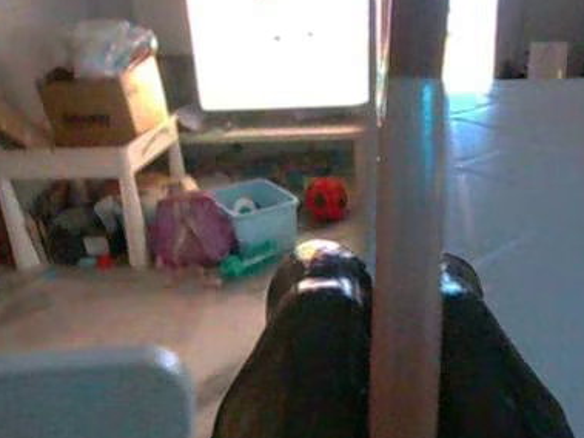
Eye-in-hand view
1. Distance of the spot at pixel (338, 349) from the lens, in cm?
Looks like 6.6 centimetres.
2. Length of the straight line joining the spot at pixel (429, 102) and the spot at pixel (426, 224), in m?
Just about 0.012 metres.
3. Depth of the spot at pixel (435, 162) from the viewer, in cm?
6.0 centimetres from the camera.
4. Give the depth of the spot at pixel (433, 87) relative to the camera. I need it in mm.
The camera is 61 millimetres from the spot at pixel (433, 87).
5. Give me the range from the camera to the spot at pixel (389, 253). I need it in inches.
Roughly 2.4 inches.
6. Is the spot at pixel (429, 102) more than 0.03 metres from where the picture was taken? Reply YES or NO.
YES
